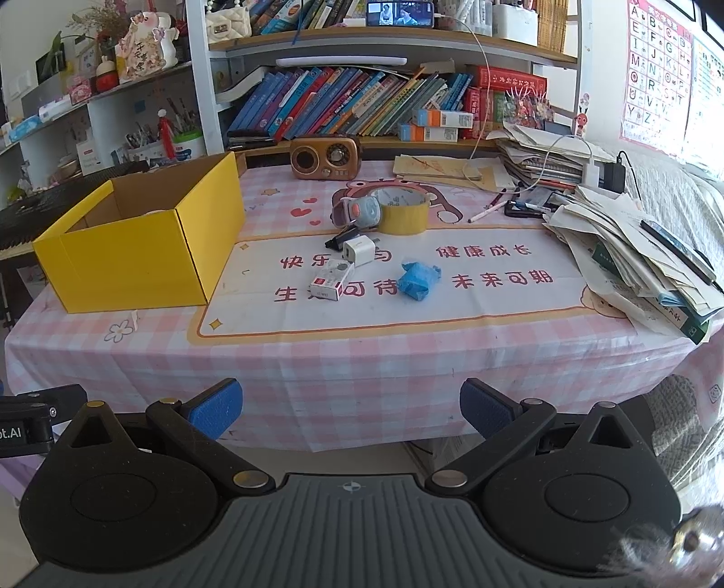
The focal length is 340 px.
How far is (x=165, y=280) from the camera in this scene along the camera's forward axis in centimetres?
32.4

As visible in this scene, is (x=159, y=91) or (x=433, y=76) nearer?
(x=433, y=76)

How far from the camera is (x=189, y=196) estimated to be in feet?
0.99

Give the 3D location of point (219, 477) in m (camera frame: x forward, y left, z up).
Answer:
(0.056, 0.025, -0.034)

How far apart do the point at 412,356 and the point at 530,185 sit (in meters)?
0.52

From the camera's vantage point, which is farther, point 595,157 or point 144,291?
point 595,157

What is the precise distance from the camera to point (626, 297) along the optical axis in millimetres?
314

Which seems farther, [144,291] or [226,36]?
[226,36]

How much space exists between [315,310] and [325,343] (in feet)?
0.15

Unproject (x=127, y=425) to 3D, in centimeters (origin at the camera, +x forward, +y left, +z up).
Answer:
(7.3, 6.0, -3.4)

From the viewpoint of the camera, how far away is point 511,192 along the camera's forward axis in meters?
0.56

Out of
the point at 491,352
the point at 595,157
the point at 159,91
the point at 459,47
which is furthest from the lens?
the point at 159,91

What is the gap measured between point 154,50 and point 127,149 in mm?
398

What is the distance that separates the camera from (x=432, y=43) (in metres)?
0.64

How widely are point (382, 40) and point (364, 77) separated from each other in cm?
11.3

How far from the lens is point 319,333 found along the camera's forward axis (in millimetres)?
312

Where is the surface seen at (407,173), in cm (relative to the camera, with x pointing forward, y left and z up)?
(63.3, -11.4, 25.3)

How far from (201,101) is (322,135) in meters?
0.33

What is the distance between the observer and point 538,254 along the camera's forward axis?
40.5 centimetres

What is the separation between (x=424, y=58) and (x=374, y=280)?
728mm

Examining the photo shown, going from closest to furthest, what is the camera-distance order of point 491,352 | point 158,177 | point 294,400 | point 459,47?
point 491,352 → point 294,400 → point 158,177 → point 459,47

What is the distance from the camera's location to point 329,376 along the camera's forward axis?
302 millimetres

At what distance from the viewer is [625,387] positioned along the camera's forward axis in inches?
13.03
